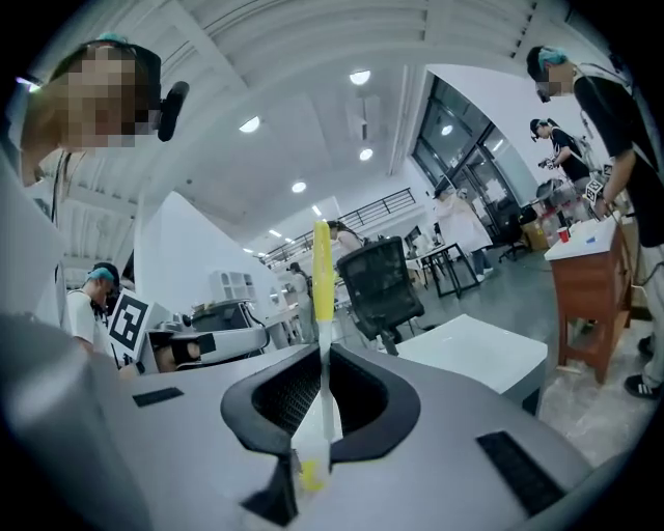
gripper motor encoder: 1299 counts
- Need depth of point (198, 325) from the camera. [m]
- 1.10 m.
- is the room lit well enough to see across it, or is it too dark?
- It's well lit, with several bright ceiling lights on.
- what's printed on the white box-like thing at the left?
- It has a black and white square fiducial-style marker on it.
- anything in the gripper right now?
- Yes, there's a long thin item with a yellow section and a pale, whitish lower part at the gripper.
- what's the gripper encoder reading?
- The gripper motor encoder reads 1299 counts.
